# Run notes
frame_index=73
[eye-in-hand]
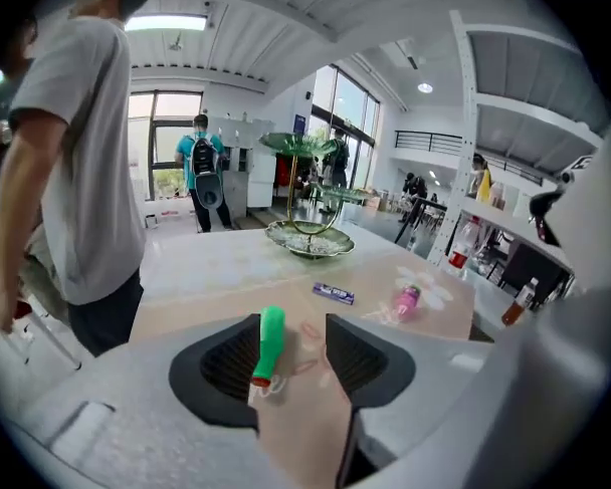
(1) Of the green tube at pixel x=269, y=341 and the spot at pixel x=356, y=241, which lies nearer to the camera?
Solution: the green tube at pixel x=269, y=341
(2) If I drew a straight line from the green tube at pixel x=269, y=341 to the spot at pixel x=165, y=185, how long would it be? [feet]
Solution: 11.7 feet
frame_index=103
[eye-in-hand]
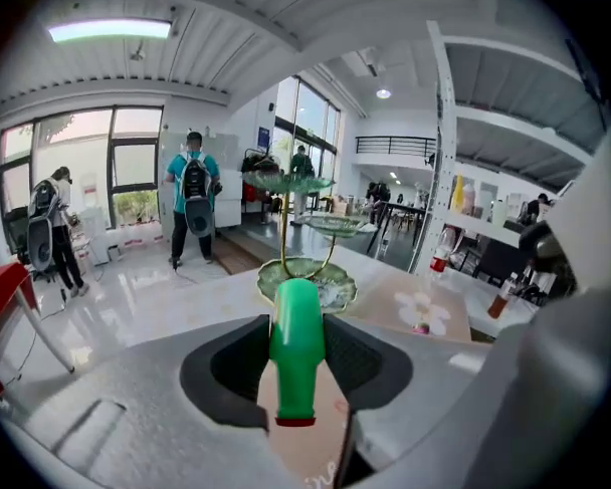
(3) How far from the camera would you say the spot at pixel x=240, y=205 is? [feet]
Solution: 8.8 feet
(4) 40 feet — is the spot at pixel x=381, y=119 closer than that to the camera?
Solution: yep
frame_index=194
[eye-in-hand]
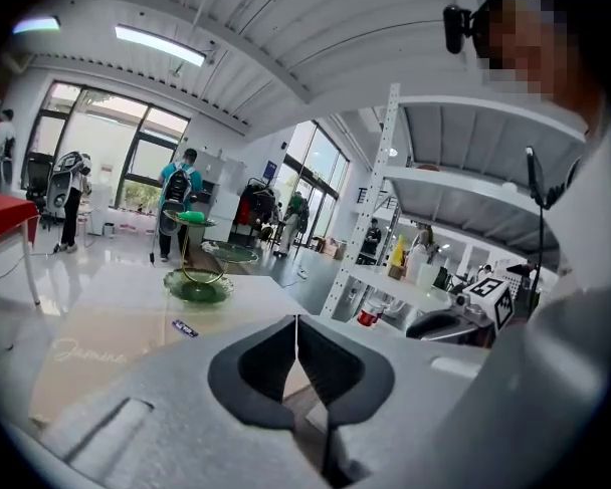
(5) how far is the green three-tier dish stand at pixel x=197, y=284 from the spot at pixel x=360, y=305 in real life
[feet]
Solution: 3.5 feet
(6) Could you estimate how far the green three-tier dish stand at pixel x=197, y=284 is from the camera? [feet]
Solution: 1.6 feet
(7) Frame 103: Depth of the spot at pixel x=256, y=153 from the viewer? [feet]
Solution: 9.2 feet
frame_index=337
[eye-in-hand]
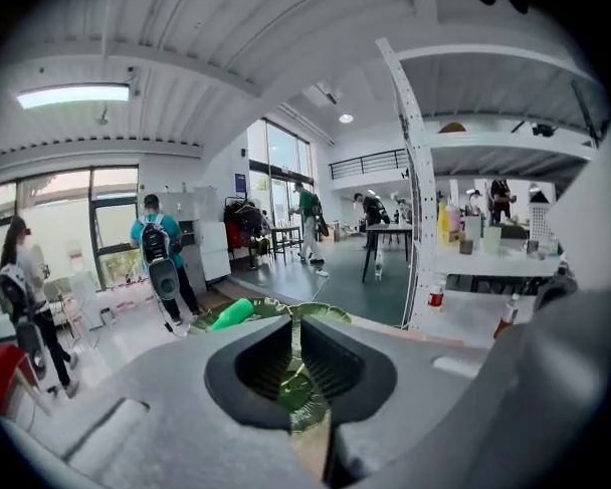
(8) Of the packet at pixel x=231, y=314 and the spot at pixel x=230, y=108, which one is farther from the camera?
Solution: the spot at pixel x=230, y=108
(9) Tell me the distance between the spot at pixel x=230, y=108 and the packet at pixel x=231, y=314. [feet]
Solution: 8.7 feet
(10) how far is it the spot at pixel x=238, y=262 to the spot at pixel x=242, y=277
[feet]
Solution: 2.9 feet
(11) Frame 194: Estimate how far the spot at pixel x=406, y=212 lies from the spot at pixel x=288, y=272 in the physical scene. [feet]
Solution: 6.6 feet
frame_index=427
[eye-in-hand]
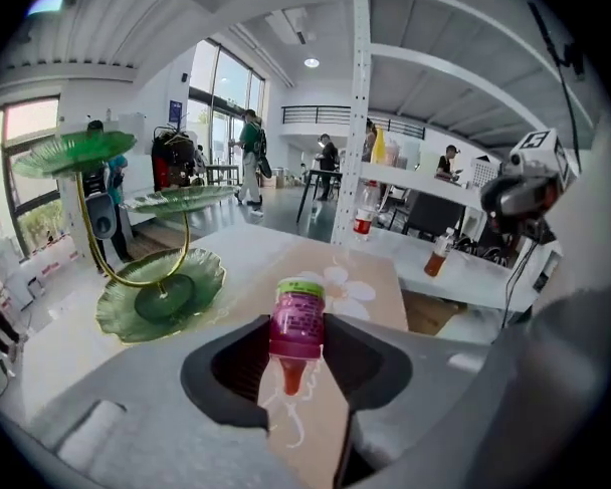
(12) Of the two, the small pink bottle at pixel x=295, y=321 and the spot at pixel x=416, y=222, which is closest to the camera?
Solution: the small pink bottle at pixel x=295, y=321
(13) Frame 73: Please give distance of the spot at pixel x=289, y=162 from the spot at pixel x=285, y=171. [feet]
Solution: 0.8 feet
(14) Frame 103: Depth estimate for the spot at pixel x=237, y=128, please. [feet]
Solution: 8.3 feet
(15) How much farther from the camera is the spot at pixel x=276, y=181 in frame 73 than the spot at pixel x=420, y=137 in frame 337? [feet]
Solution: 8.9 feet
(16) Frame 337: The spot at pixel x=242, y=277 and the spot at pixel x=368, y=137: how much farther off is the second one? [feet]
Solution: 10.4 feet
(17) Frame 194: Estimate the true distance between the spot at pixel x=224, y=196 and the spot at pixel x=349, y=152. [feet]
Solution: 18.9 feet
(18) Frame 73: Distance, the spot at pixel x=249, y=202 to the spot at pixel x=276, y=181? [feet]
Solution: 2.7 feet
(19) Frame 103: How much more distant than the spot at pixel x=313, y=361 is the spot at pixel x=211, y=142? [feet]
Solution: 6.4 feet
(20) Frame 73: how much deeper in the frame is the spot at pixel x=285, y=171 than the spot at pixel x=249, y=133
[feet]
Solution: 2.3 feet
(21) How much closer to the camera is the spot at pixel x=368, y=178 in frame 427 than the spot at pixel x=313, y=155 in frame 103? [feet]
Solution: 14.6 feet
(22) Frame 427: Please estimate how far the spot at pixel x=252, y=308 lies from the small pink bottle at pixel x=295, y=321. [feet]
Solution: 0.6 feet
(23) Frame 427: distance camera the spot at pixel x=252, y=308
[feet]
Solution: 0.8 feet
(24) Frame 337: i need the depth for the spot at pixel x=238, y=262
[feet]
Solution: 10.8 feet
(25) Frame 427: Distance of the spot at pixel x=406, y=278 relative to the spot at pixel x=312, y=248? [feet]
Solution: 1.3 feet
